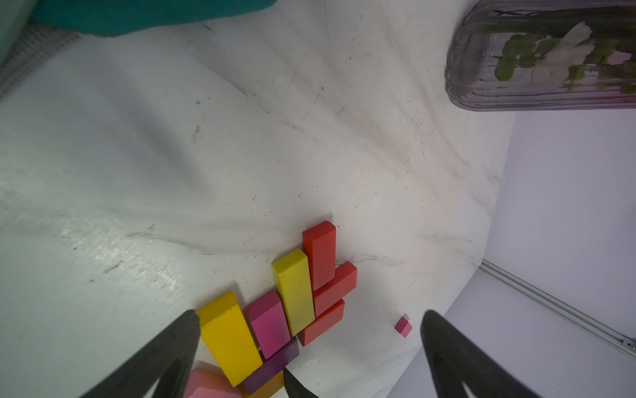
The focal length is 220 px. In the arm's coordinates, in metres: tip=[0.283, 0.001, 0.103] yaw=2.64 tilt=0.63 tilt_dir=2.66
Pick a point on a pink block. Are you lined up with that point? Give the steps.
Pink block: at (266, 314)
Going straight down, the gripper lands at: (239, 225)
Gap right in the picture: about 0.006 m
Gap up in the picture: about -0.078 m
Picture right, in the arm's axes = (cos(yaw), sin(yaw)) = (cos(2.64), sin(2.64)) = (-0.877, 0.481)
Picture up, in the arm's axes = (-sin(yaw), cos(yaw)) = (-0.481, -0.877)
Move = gap right * picture right + gap up * picture up = 0.006 * (-0.877, 0.481) + (-0.078) * (-0.481, -0.877) = (0.032, 0.071) m
New position = tip + move = (0.283, 0.001) + (0.032, 0.071) = (0.315, 0.072) m
Length of the move = sqrt(0.032^2 + 0.071^2) = 0.078 m
Lined up (within 0.02 m)? 0.078 >= 0.02, so no
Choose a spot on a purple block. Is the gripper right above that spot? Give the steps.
Purple block: at (288, 353)
Going straight down, the gripper lands at: (239, 225)
Gap right in the picture: about 0.025 m
Gap up in the picture: about -0.150 m
Picture right, in the arm's axes = (cos(yaw), sin(yaw)) = (cos(2.64), sin(2.64)) = (-0.877, 0.481)
Picture up, in the arm's axes = (-sin(yaw), cos(yaw)) = (-0.481, -0.877)
Move = gap right * picture right + gap up * picture up = 0.025 * (-0.877, 0.481) + (-0.150) * (-0.481, -0.877) = (0.050, 0.144) m
New position = tip + move = (0.283, 0.001) + (0.050, 0.144) = (0.333, 0.145) m
Length of the move = sqrt(0.050^2 + 0.144^2) = 0.152 m
Lined up (within 0.02 m)? 0.152 >= 0.02, so no
